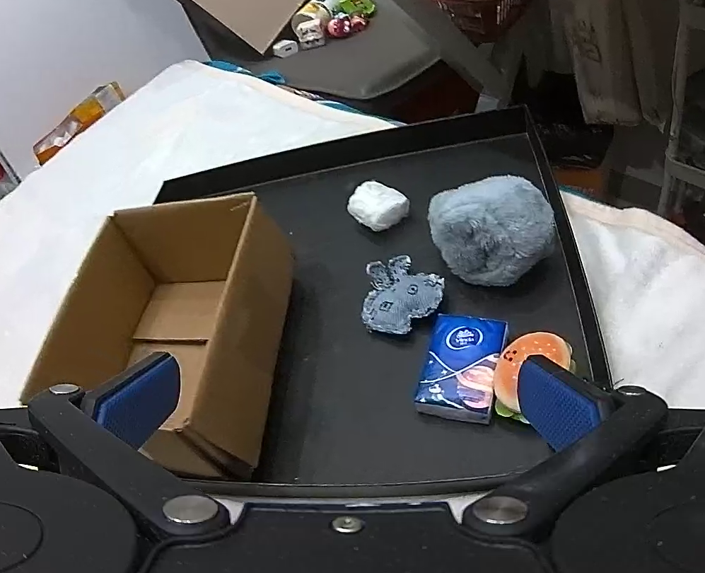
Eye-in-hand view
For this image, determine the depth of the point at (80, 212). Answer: Around 25.3 inches.
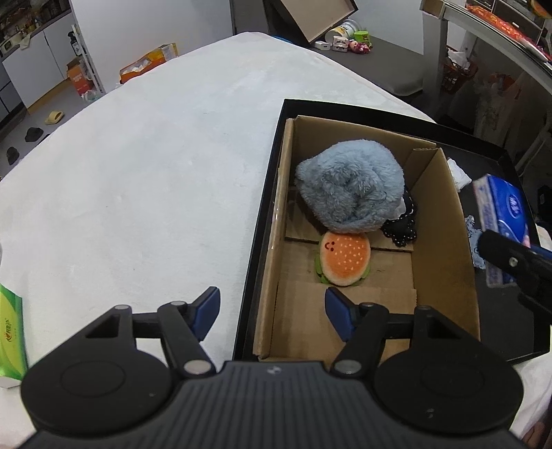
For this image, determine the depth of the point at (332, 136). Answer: Around 8.5 inches.
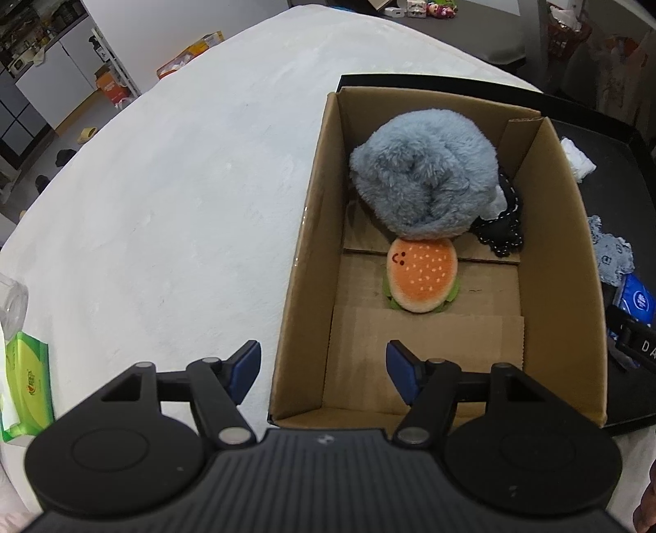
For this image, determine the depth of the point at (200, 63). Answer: Around 17.6 inches.
